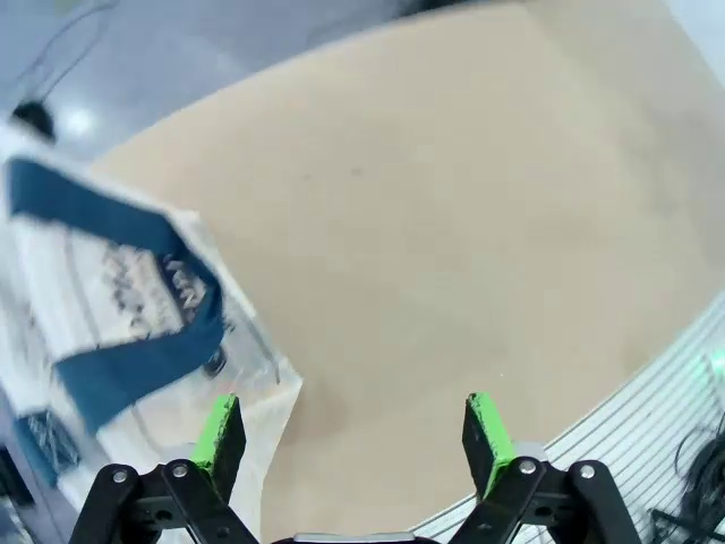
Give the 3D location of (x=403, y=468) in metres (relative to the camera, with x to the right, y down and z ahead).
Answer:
(0.040, 0.208, 0.457)

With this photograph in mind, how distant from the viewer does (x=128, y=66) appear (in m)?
1.30

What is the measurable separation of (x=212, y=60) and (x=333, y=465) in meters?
1.73

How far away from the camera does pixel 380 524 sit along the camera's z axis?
447mm

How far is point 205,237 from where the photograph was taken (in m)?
0.46

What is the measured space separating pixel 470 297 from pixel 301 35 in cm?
162.1

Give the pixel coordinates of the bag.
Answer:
[126,319]

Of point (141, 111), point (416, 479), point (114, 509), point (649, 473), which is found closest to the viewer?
point (114, 509)

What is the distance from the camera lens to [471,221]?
1.620 ft

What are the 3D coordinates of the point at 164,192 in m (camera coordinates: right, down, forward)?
(-0.262, -0.130, 0.465)

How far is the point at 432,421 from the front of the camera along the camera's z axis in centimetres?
46.6

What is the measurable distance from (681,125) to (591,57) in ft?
0.70

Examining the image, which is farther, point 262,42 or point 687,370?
point 262,42

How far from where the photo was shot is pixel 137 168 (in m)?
0.46

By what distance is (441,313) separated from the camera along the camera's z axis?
479 mm

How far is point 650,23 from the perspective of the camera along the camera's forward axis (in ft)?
1.87

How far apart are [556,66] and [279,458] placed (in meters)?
0.68

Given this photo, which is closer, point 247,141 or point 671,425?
point 247,141
